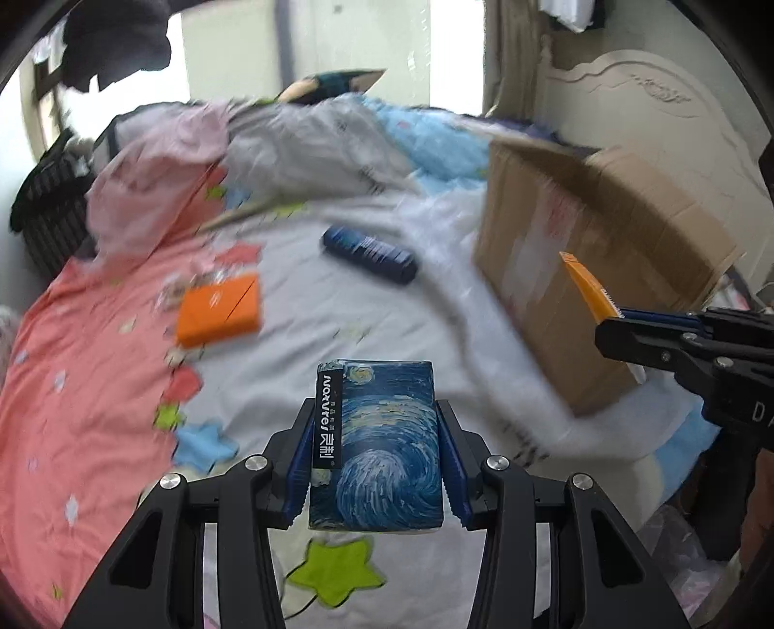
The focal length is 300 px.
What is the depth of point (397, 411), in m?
0.101
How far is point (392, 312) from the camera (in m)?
0.305
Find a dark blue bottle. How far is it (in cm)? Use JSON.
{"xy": [370, 254], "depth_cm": 33.7}
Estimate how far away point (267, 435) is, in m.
0.224
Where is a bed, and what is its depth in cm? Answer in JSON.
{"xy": [300, 310], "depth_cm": 31.3}
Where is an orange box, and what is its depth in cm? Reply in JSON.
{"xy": [218, 315], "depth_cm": 28.1}
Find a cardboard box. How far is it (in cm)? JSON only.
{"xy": [605, 271], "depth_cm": 15.7}
